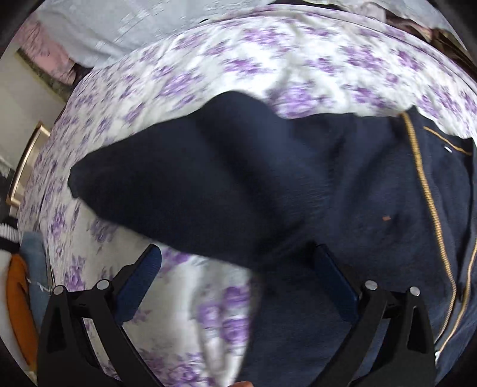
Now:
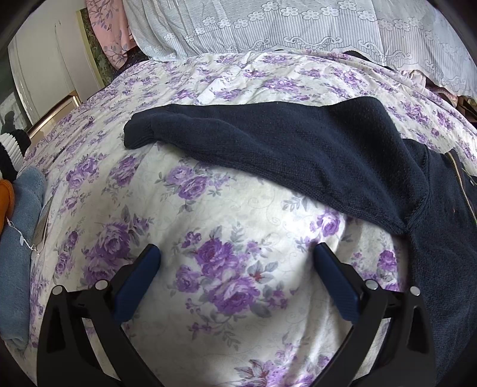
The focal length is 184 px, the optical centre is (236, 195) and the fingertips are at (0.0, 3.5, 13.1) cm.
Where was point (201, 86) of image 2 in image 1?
[117, 108]
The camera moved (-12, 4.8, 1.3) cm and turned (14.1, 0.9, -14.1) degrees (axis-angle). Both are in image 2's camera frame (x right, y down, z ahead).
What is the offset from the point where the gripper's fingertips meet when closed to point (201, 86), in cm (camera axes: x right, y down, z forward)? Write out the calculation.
Match in image 1: (117, 108)
Lens distortion: too large to triangulate
Depth by eye ≈ 26.5 cm
Right of the camera ≈ -5.8 cm
Down from the camera ≈ -18.3 cm
Offset = (right, down, depth) − fingertips = (-5.8, -18.3, 26.5) − (0.0, 3.5, 13.1) = (-5.8, -21.8, 13.4) cm
Between the fingers? no
